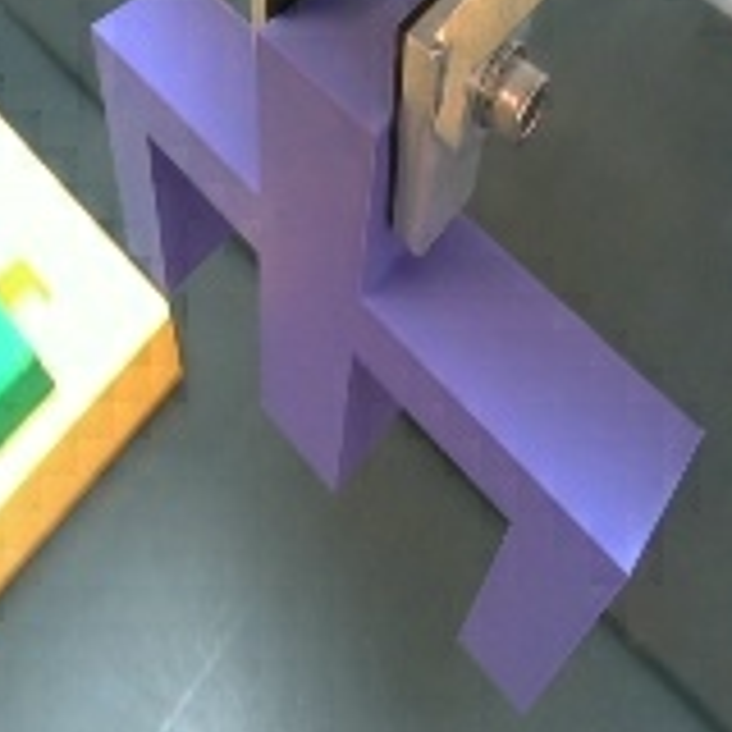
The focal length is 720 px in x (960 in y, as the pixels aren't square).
Input: Tell me if the point at <587, 683> is beyond 20 cm from the camera.
Output: Yes
Input: So how far away from us is the point at <697, 619> in this picture?
Output: Roughly 35.0 cm from the viewpoint.
Input: Where along the depth axis is the point at <679, 221>, counting from the camera?
Output: Approximately 33.0 cm.
Input: Depth estimate for the point at <217, 729>, please.
Output: The depth is 33.7 cm.
